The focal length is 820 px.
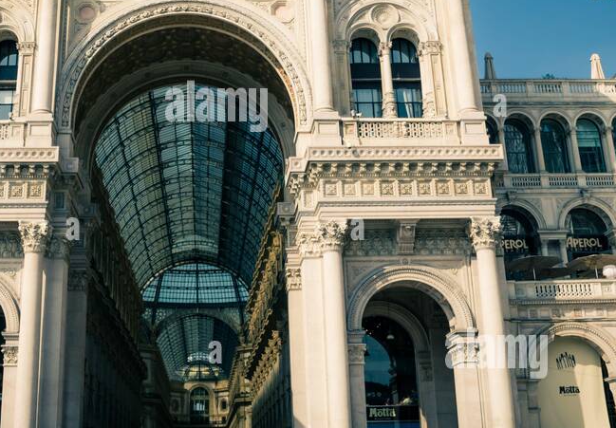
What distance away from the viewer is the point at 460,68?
33.8 m

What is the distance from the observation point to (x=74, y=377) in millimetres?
33755

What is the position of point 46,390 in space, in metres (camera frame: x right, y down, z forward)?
(-9.50, 6.40, 29.44)

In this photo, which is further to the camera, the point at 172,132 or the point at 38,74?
the point at 172,132

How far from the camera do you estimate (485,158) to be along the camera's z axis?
31.8 m

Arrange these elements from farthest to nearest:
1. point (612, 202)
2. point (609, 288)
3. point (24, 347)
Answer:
1. point (612, 202)
2. point (609, 288)
3. point (24, 347)

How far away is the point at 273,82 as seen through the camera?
1439 inches

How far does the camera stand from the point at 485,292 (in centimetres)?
3147

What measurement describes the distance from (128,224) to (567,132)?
135 ft

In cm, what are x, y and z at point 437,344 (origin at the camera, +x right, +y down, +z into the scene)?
(529, 536, 3556)

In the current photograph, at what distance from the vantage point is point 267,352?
2647 inches

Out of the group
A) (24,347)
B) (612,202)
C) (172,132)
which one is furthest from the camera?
(172,132)

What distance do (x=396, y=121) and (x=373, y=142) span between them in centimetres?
142

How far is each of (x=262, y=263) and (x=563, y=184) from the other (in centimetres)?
2573

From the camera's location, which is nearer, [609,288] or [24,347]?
[24,347]

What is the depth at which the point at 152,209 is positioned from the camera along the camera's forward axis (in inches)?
2986

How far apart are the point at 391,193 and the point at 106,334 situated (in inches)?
1071

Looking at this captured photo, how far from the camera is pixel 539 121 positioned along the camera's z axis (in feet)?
155

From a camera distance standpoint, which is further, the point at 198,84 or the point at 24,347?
the point at 198,84

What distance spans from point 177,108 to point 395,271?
90.6 feet

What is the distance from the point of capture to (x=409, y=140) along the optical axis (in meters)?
32.4

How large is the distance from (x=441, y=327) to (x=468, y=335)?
3803 mm

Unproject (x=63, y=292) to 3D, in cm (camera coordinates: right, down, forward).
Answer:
(-937, 303, 3090)
